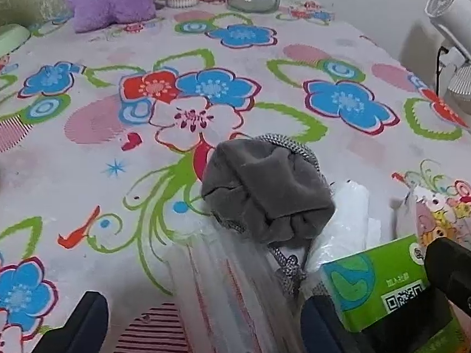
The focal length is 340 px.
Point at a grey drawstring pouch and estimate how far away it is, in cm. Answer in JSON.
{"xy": [266, 190], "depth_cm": 14.3}
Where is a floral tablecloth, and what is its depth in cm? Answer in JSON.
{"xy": [67, 210], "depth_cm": 18.4}
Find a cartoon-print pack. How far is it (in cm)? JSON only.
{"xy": [457, 215], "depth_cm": 13.6}
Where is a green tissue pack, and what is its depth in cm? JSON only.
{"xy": [390, 292], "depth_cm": 10.6}
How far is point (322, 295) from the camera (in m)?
0.102
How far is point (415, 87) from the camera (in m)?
0.276
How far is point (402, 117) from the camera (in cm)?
23.7
